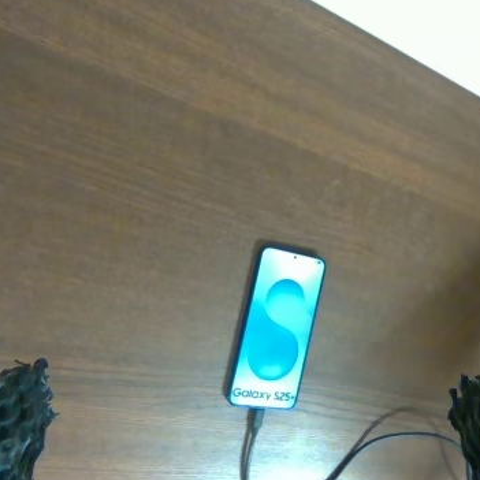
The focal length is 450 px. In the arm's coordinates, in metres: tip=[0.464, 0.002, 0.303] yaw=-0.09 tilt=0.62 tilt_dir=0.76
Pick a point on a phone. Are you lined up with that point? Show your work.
Phone: pixel (289, 278)
Spot straight below the gripper: (104, 275)
Gap right in the picture: about 0.175 m
Gap up in the picture: about -0.006 m
Picture right, in the arm's axes = (cos(yaw), sin(yaw)) = (cos(-0.09), sin(-0.09)) = (0.996, -0.090)
Picture up, in the arm's axes = (-sin(yaw), cos(yaw)) = (0.090, 0.996)
Move = gap right * picture right + gap up * picture up = 0.175 * (0.996, -0.090) + (-0.006) * (0.090, 0.996) = (0.174, -0.022) m
New position = tip + move = (0.464, 0.002) + (0.174, -0.022) = (0.638, -0.020) m
Distance to move = sqrt(0.174^2 + (-0.022)^2) = 0.175 m
Lined up (within 0.02 m)? 0.175 >= 0.02, so no
